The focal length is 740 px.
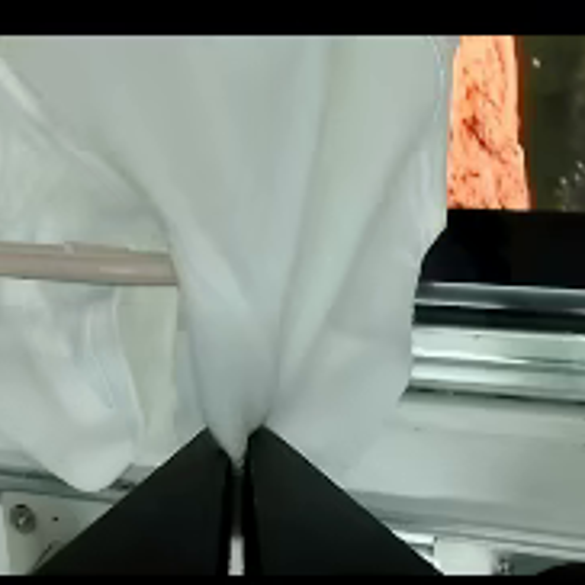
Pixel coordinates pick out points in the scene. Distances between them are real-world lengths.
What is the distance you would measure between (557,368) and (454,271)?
78mm

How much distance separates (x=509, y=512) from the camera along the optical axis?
0.442 metres

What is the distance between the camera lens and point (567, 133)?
381mm

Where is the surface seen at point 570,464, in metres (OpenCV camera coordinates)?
(0.158, 0.099, 0.430)

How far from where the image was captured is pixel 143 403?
46.5 centimetres

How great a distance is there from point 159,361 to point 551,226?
0.238 meters

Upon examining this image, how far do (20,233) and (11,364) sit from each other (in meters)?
0.095

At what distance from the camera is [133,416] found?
0.467 meters

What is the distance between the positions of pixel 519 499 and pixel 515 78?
0.771 feet

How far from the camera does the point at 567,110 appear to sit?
379 millimetres

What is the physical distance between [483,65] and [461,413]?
189 mm

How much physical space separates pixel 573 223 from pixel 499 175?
45 mm

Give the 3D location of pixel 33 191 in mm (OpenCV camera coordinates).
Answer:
(-154, -60, 432)

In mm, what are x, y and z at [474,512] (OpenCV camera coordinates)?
(109, 132, 445)

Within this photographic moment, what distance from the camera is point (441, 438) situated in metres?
0.438

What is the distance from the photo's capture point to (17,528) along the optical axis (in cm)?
47.8

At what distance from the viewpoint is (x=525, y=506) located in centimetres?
43.9

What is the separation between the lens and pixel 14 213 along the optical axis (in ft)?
1.439
